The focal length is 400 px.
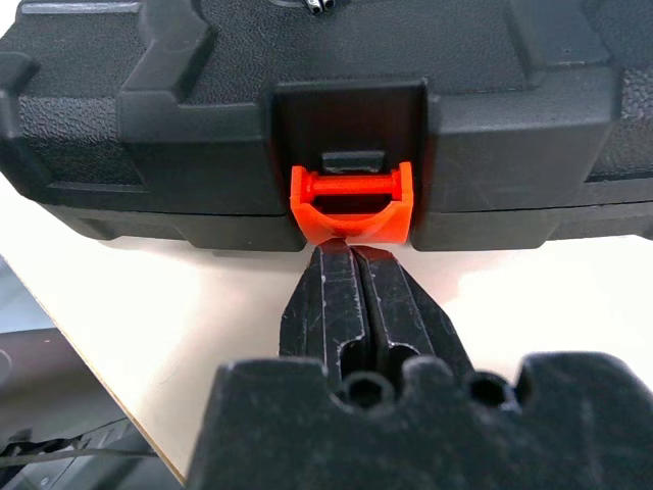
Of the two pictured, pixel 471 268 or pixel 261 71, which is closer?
pixel 261 71

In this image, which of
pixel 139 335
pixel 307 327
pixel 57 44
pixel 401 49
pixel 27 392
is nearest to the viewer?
pixel 307 327

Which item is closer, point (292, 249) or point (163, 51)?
point (163, 51)

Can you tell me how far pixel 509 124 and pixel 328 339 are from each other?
0.051m

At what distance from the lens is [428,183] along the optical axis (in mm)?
87

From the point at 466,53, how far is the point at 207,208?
7.0 centimetres

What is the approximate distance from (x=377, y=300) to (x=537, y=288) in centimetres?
7.7

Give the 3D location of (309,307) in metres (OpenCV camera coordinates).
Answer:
(-0.002, 0.011, 0.069)

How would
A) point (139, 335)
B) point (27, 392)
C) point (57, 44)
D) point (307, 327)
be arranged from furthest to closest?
point (27, 392) > point (139, 335) > point (57, 44) > point (307, 327)

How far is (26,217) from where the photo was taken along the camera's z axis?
0.173 m

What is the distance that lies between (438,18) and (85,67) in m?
0.086

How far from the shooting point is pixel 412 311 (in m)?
0.067

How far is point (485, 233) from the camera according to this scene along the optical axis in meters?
0.106

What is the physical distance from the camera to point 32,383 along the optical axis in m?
0.290

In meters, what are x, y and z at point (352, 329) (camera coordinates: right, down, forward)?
(0.004, 0.014, 0.063)

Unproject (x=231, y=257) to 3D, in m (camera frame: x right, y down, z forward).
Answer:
(-0.033, 0.006, 0.146)

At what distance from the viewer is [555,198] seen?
91mm

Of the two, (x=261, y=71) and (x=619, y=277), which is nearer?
(x=261, y=71)

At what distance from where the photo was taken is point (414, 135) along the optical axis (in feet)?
0.280

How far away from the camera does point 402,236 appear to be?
0.327 ft

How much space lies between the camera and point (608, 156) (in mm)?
82
